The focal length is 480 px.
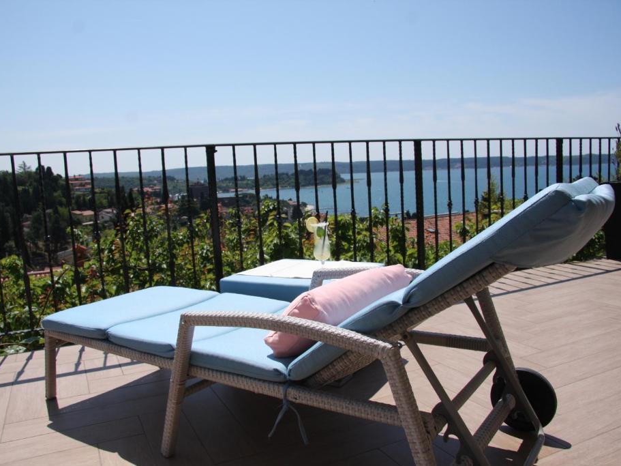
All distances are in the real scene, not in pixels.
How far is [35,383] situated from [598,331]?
293cm

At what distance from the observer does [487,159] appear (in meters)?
4.20

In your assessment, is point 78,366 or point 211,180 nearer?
point 78,366

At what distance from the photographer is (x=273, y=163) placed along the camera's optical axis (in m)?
3.55

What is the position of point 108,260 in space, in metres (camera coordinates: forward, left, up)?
(3.75, 1.59, -0.21)

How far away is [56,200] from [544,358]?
3.13m

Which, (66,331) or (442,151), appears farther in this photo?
(442,151)

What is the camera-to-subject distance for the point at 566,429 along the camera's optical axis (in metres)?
1.71

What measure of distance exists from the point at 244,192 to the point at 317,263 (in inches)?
57.7

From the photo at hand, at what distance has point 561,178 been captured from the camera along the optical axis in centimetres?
448

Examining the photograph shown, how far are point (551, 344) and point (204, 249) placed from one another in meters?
2.62

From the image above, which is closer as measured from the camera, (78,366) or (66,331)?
(66,331)

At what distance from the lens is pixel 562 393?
1.97 metres

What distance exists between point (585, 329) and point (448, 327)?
72 centimetres

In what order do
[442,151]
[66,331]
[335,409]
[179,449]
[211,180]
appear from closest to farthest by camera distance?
[335,409]
[179,449]
[66,331]
[211,180]
[442,151]

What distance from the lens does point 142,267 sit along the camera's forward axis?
3.74 m

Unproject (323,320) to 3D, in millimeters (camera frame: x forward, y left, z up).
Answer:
(1433, -38, -259)

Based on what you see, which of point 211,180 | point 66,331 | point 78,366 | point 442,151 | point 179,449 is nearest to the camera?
point 179,449

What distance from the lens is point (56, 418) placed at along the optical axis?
6.43 feet

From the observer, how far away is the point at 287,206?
13.9 ft

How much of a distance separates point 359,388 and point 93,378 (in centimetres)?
131

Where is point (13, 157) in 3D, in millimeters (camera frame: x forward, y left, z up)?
(2719, 1698, 434)

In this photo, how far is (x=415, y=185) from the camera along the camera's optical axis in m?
3.74
